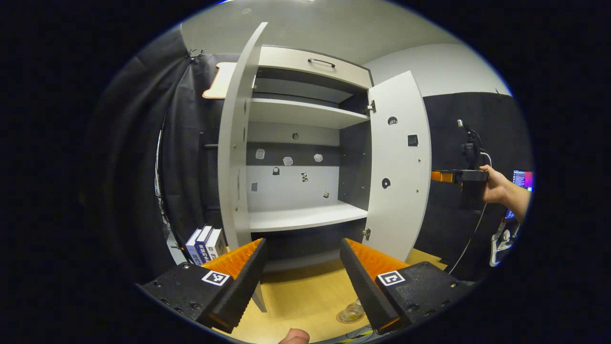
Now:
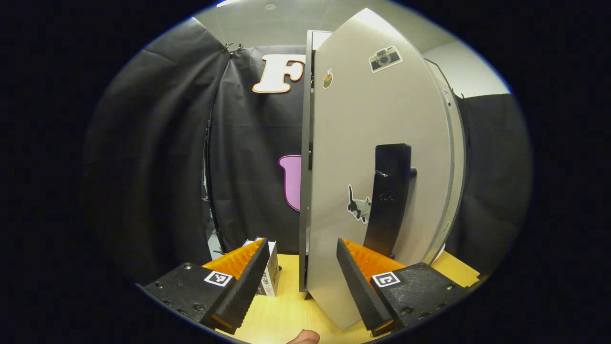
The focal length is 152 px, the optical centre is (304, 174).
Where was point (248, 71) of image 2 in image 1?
[202, 77]
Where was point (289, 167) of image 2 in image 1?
hidden
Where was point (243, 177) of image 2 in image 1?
[189, 173]
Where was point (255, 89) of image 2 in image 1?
[204, 94]
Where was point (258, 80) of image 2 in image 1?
[208, 86]
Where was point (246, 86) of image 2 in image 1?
[197, 91]
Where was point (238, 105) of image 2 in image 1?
[189, 109]
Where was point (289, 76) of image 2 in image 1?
hidden
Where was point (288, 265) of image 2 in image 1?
hidden
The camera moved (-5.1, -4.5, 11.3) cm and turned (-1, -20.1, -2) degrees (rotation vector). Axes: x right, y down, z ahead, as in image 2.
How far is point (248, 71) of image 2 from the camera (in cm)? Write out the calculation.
In image 1: (202, 77)
Lens distortion: too large to triangulate
Estimated depth ≈ 57.6 cm
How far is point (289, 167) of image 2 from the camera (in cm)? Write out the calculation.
In image 1: hidden, so can't triangulate
Estimated depth ≈ 66.2 cm
